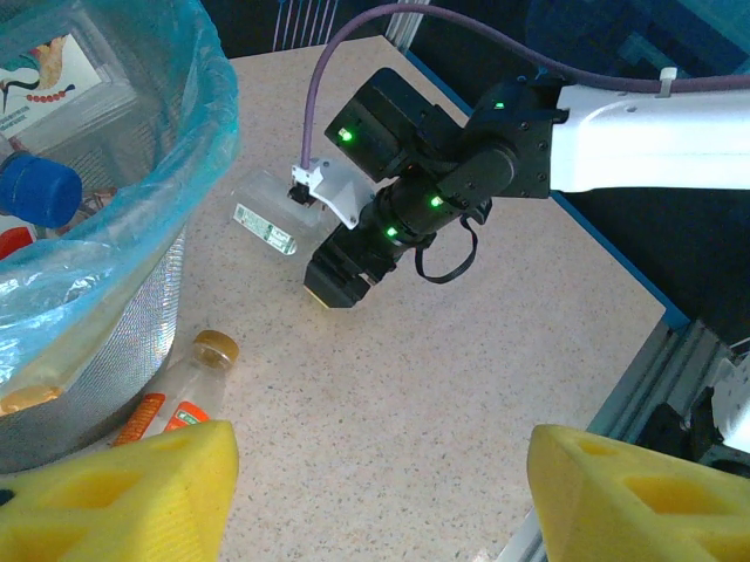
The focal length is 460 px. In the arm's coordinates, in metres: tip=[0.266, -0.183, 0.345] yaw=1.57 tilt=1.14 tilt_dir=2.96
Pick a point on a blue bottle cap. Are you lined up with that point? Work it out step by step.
Blue bottle cap: at (40, 190)
Where the gripper would land if it went straight down: below the image
Offset right in the image ~ -0.128 m
Offset up in the image ~ 0.122 m
Image right, in the arm's axes = (cos(yaw), sin(yaw)) = (cos(1.57), sin(1.57)) = (0.001, 1.000)
Image up, in the arm's axes = (-sin(yaw), cos(yaw)) = (-1.000, 0.001)
Move = offset right * image right + offset up * image up = -0.128 * (0.001, 1.000) + 0.122 * (-1.000, 0.001) = (-0.122, -0.128) m
New position = tip + move = (0.266, -0.183) + (-0.122, -0.128) = (0.144, -0.311) m
Length of the move = sqrt((-0.122)**2 + (-0.128)**2) = 0.177 m
Lined up (within 0.02 m)? 0.177 >= 0.02, so no
